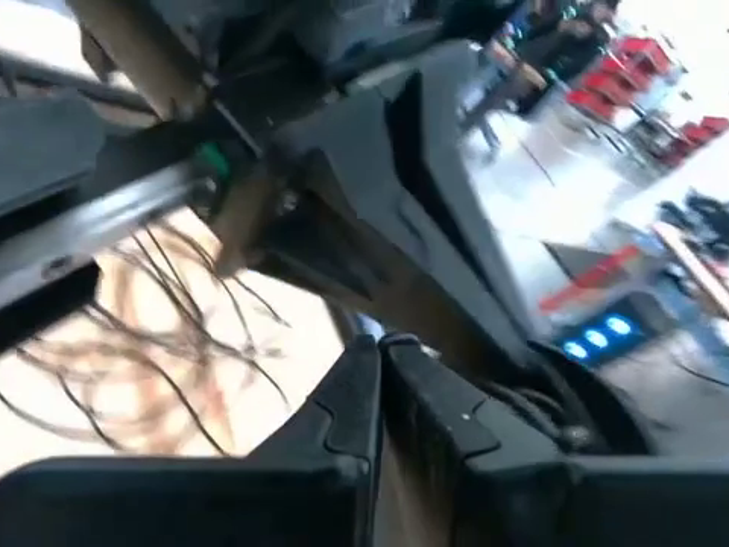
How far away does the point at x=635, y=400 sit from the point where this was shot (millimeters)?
2960 mm.
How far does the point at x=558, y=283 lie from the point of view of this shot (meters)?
3.26 m.
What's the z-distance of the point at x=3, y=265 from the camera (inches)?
3 in.
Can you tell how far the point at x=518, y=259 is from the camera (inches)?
122 in.
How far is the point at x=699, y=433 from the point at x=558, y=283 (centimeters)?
111 cm.
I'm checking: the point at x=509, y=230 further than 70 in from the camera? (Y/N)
Y.
